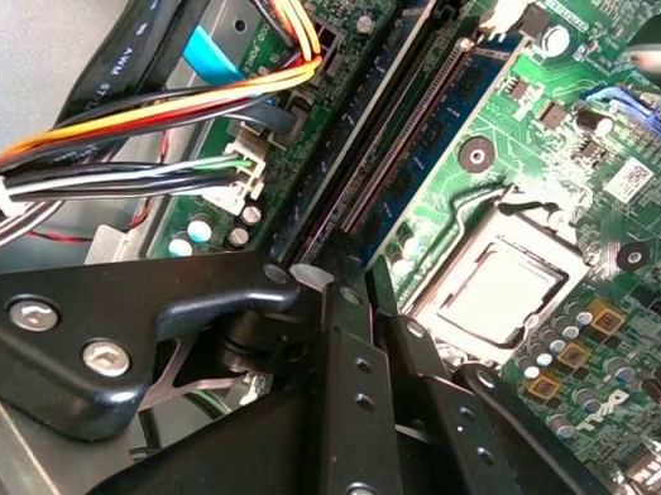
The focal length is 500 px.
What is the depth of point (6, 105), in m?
0.17
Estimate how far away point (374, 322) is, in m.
0.13
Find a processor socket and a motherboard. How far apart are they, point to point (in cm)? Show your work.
Processor socket: at (497, 289), depth ≈ 18.4 cm
Motherboard: at (494, 145), depth ≈ 16.3 cm
Difference in the image plane ≈ 4.7 cm
Depth difference = 18.4 - 16.3 = 2.1 cm
Distance = √(difference in the image plane² + depth difference²) = √(4.7² + 2.1²) = 5.1 cm
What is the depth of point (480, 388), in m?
0.12
